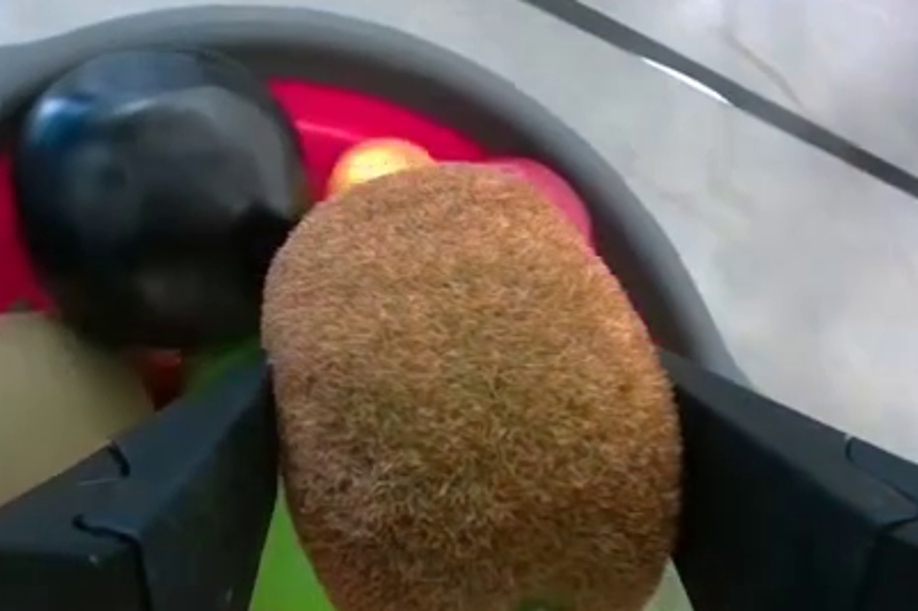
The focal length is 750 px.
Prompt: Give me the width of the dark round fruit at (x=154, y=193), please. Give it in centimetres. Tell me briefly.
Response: The dark round fruit at (x=154, y=193) has a width of 4.9 centimetres.

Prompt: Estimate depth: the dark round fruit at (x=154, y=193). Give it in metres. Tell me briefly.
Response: The dark round fruit at (x=154, y=193) has a depth from the camera of 0.128 metres.

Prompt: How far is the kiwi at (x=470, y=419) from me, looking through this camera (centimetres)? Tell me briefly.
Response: Relative to the camera, the kiwi at (x=470, y=419) sits at a depth of 8.4 centimetres.

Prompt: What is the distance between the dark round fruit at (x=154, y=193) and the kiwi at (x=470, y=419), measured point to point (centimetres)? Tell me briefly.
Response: distance from the dark round fruit at (x=154, y=193) to the kiwi at (x=470, y=419) is roughly 7.2 centimetres

